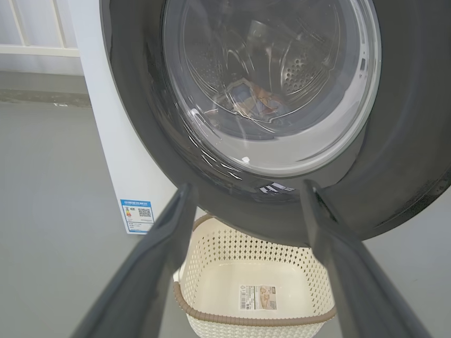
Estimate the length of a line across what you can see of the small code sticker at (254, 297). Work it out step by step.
Actual span: about 7.3 cm
Edges: (239, 297), (276, 297)
Apparent span = 276 - 239 = 37 px
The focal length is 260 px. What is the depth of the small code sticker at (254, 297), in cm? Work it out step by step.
Distance = focal length * actual span / apparent span = 260 * 7.3 / 37 = 51.3 cm
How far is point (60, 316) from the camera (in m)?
0.451
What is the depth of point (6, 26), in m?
1.027
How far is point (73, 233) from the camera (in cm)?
60.2
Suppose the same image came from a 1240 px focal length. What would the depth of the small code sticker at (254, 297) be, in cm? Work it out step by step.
Distance = focal length * actual span / apparent span = 1240 * 7.3 / 37 = 244.6 cm
